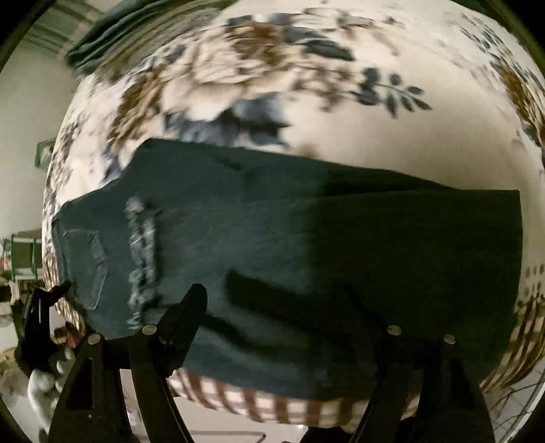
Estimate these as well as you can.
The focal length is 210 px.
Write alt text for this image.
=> Black gripper fingers reach toward a dark folded garment on a floral cover.
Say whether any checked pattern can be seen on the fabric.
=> Yes, brown and white checks.
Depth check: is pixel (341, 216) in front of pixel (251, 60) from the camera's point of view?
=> yes
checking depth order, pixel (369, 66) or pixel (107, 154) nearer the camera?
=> pixel (369, 66)
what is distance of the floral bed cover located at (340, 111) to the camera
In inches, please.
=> 5.1 inches
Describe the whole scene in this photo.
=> A dark garment, which looks like a pair of shorts or trousers, lies folded on a surface covered with floral fabric. More folded cloth sits near the top left, and black gripper parts show along the bottom and at the left edge. The view is curved, as if taken through a wide-angle lens.
